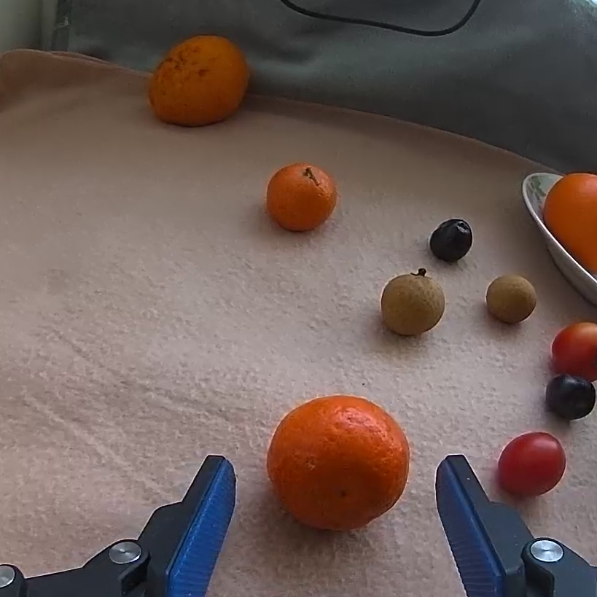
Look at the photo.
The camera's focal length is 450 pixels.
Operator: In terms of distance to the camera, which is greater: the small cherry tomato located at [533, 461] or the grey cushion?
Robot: grey cushion
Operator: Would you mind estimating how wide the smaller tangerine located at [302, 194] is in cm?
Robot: 3.5
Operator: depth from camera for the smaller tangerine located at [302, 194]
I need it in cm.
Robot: 21.2
